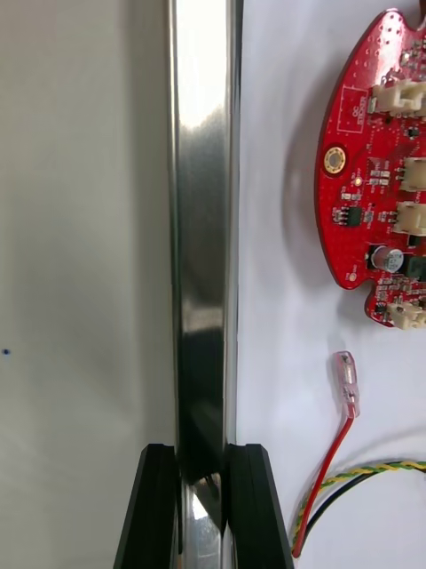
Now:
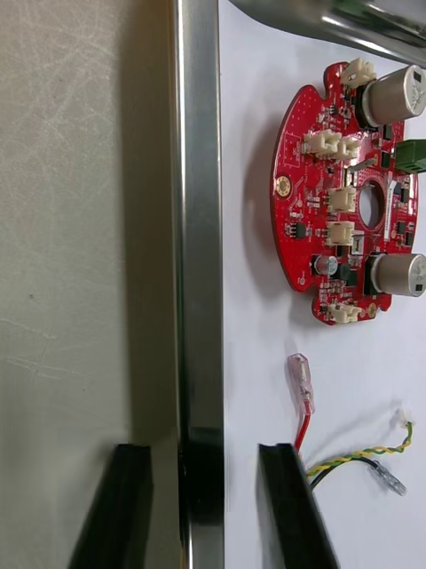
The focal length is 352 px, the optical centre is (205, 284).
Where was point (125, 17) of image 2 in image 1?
out of view
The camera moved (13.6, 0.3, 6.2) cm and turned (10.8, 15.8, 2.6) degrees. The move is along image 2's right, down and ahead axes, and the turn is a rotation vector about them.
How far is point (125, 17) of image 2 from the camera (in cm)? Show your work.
Match in image 1: out of view, so can't triangulate
Estimated depth ~ 9.7 cm
